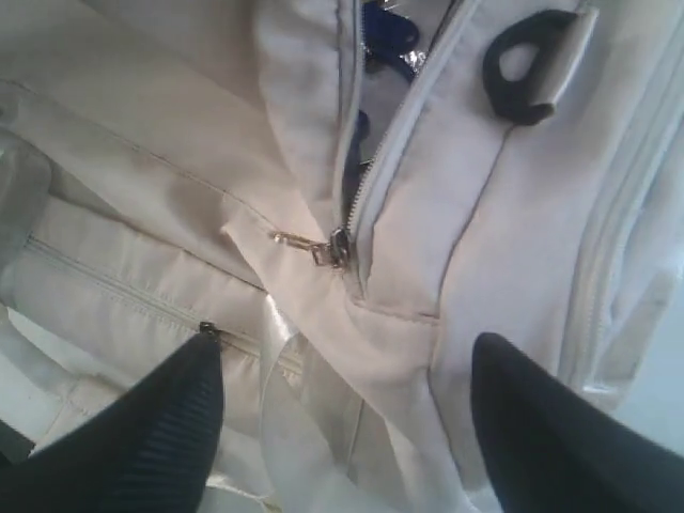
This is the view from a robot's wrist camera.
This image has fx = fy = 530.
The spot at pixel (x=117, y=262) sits 32.0 cm from the camera.
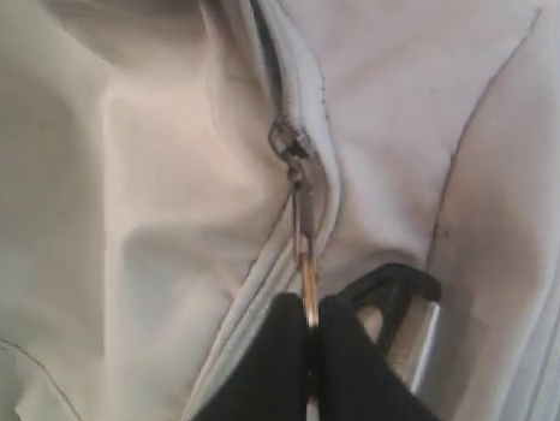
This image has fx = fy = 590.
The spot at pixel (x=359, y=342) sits 9.6 cm from the camera.
